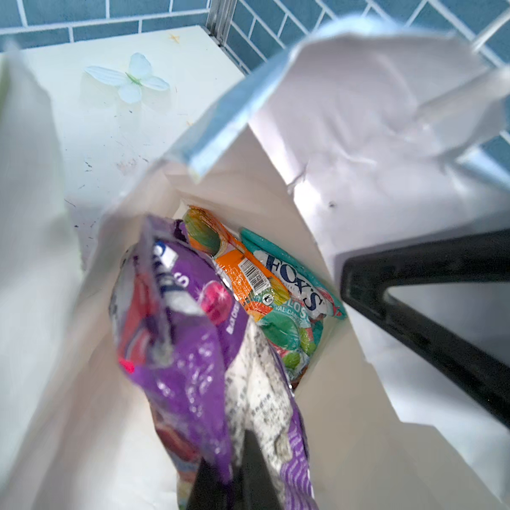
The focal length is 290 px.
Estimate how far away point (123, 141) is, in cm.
37.7
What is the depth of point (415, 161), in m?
0.07
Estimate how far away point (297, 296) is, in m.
0.26
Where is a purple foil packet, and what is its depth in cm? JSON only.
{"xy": [202, 362], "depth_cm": 7.4}
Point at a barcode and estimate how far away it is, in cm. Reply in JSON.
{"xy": [259, 284], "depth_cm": 25.6}
